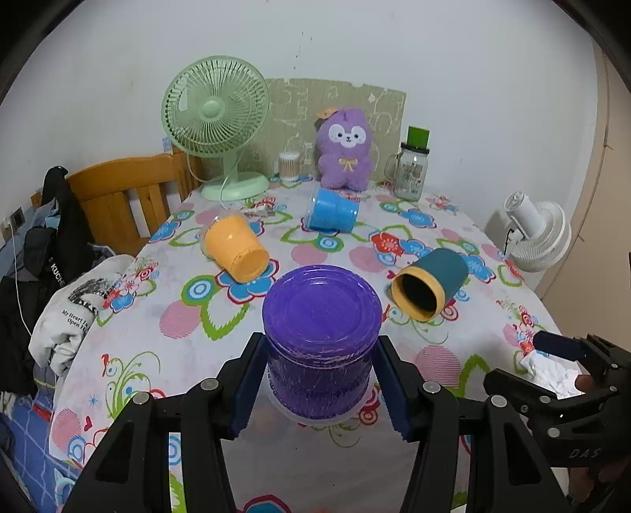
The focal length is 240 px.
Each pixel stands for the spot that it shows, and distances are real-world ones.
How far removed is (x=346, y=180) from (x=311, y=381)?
53.4 centimetres

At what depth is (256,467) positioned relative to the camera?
14.0 centimetres

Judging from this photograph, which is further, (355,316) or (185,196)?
(185,196)

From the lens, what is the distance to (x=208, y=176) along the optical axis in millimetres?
614

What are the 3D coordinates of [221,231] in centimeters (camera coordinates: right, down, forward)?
(-12.0, -5.5, 28.3)

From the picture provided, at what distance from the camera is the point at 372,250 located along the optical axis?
1.221 ft

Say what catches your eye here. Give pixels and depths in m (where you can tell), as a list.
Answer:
- orange cup [237,249]: 0.273 m
- floral tablecloth [221,355]
- blue cup [331,211]: 0.374 m
- purple cup [322,339]: 0.099 m
- green fan [217,118]: 0.349 m

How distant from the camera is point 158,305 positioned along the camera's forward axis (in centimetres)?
25.9

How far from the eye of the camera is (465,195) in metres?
0.69

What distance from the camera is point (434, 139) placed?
57.8 cm

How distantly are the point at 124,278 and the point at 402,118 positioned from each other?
0.74 m

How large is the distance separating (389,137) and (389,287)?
0.50 meters

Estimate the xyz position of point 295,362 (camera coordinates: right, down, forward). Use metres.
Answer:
(-0.009, 0.037, 0.099)

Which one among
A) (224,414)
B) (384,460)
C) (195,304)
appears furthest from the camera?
(195,304)

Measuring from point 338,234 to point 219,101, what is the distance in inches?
13.10

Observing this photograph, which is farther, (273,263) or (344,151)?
(344,151)

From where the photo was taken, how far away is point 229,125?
0.37 metres

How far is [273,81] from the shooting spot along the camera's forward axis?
467 millimetres
